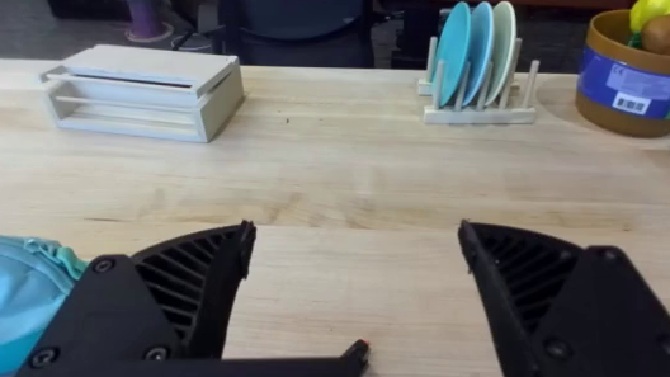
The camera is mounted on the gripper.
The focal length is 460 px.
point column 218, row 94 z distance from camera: 52 cm
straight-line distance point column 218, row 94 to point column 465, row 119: 28 cm
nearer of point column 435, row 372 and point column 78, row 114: Point column 435, row 372
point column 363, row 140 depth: 51 cm
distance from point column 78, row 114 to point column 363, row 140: 33 cm
